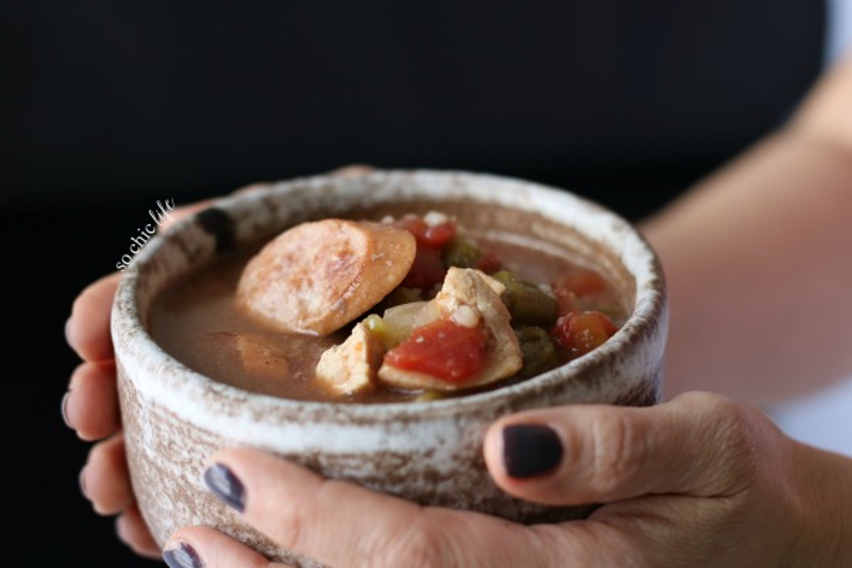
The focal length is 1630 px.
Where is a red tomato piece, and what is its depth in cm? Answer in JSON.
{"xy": [442, 351], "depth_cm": 36.2}
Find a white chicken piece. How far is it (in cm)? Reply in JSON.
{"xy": [469, 311], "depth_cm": 36.7}
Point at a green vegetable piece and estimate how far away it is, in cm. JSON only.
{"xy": [527, 301], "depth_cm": 39.6}
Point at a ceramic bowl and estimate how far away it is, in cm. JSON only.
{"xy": [368, 430], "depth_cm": 33.7}
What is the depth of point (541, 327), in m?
0.400
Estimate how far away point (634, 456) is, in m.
0.346
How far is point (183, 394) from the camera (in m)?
0.353
